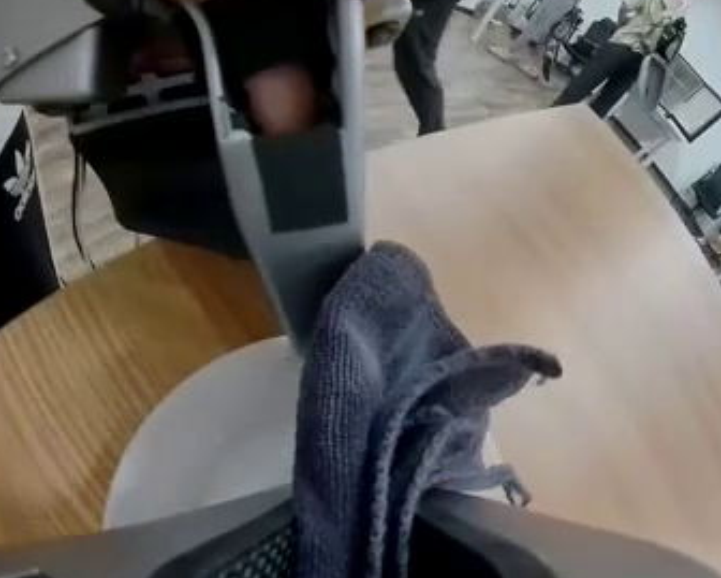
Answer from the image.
Which one is more in the foreground, the plate @ (189,437) or the spot at (230,246)? -> the plate @ (189,437)
100 mm — is the dark blue-grey cloth @ (380,389) closer than that to the camera? True or false? -> true
Find the real distance, not the image one, between the dark blue-grey cloth @ (380,389) and the plate @ (189,437). I need it in mm. -> 68 mm
Where along the depth axis is the spot at (318,233), counting from the camera (mm)? -> 79 mm
Farther one, the spot at (271,78) or the spot at (528,69)? -> the spot at (528,69)
camera to the spot at (318,147) longer than camera to the spot at (389,299)? True or false? -> false
